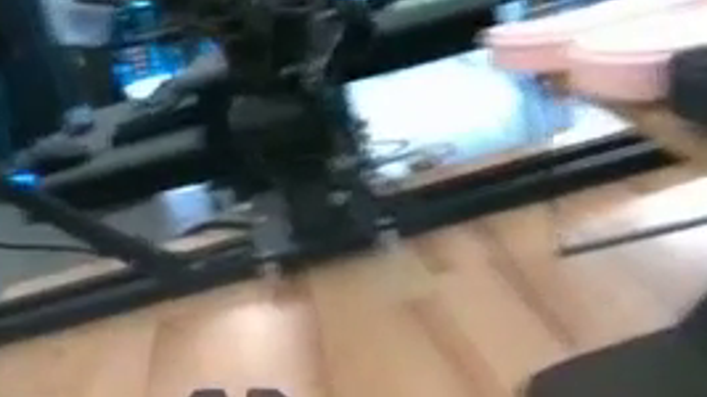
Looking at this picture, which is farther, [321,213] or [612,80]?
[321,213]

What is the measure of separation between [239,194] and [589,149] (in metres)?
0.370

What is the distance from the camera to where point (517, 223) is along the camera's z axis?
0.767m

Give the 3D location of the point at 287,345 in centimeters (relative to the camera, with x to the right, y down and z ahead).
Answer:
(-5.0, 10.8, 63.4)

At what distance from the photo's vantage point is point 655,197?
750 millimetres

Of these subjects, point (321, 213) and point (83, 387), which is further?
point (321, 213)

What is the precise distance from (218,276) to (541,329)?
1.033 ft

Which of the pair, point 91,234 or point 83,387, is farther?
point 91,234

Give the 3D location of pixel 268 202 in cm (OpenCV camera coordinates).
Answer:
(-9.1, 0.4, 90.9)

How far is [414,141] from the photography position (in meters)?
0.982

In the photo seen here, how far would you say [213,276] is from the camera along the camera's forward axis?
2.567 ft

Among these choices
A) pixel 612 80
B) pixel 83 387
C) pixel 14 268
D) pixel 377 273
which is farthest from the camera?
pixel 14 268

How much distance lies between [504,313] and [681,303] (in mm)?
105

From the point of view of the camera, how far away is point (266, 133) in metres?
0.757

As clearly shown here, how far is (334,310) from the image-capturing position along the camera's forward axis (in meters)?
0.674

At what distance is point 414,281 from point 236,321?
144 millimetres

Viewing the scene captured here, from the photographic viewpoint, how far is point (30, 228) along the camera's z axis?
0.840m

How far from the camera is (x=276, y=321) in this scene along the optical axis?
68.1 cm

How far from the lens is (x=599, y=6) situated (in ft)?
2.019

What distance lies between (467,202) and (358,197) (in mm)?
95

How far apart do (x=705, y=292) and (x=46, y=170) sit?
83.9 centimetres

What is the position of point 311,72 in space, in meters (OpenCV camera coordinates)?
(-0.038, -0.104, 0.735)

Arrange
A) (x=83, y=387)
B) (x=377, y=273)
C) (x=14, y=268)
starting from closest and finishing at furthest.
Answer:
(x=83, y=387) → (x=377, y=273) → (x=14, y=268)
